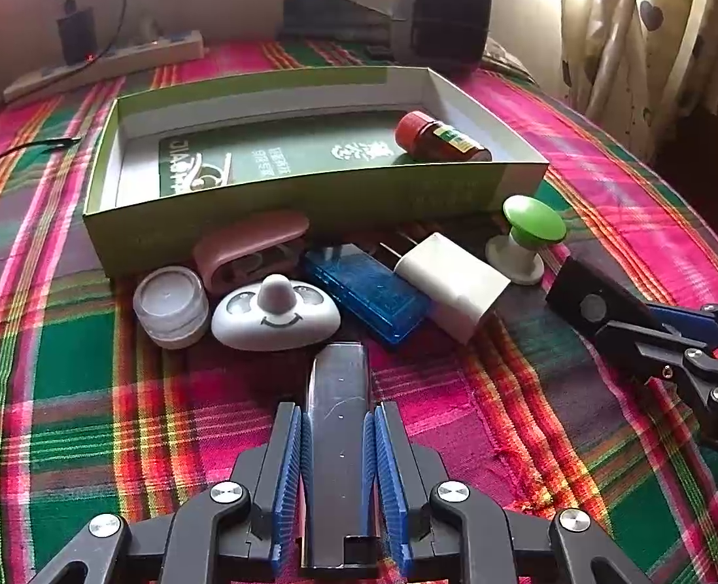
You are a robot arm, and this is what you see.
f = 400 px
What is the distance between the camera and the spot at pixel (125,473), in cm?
approx. 10.5 centimetres

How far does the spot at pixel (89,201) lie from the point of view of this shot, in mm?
approx. 137 millimetres

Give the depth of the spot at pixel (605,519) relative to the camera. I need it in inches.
approx. 4.4 inches

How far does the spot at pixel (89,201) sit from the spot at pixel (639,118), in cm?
approx. 75.9 centimetres

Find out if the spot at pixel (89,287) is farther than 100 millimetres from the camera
yep

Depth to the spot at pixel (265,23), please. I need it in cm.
approx. 47.4 centimetres

